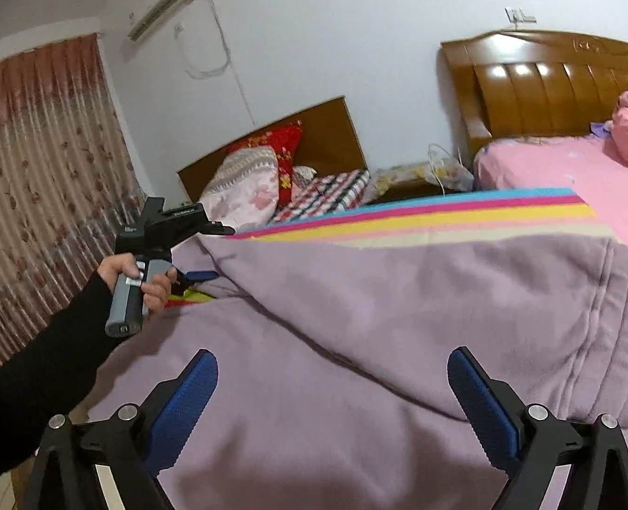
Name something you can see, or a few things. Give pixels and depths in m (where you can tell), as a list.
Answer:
- checked cloth (331, 190): 1.481 m
- curtain (27, 174)
- wooden headboard (565, 85)
- rainbow-striped mat (495, 207): 0.369 m
- pink bed (612, 188)

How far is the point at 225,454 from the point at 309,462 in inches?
2.58

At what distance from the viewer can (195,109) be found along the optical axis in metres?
1.892

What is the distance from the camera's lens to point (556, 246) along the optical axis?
0.199 meters

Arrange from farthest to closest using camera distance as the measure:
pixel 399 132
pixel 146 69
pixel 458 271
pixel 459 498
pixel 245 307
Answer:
pixel 146 69
pixel 399 132
pixel 245 307
pixel 458 271
pixel 459 498

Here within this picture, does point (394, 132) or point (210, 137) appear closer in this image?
point (394, 132)

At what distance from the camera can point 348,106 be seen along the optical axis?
153.1cm

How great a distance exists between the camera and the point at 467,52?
104.2 cm

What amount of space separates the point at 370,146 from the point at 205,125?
125.6 centimetres

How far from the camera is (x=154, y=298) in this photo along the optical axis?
1.000 ft

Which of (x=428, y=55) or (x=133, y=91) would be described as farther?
(x=133, y=91)

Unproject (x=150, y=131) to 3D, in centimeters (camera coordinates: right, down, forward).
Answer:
(-148.6, -113.2, 213.1)

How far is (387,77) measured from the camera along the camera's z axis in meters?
1.357

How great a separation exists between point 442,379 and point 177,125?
250.1cm

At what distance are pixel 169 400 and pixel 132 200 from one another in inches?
107.52

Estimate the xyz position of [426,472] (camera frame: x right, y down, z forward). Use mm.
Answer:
(54, 108, 105)

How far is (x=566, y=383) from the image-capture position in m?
0.099

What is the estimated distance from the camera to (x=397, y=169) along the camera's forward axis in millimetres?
1400
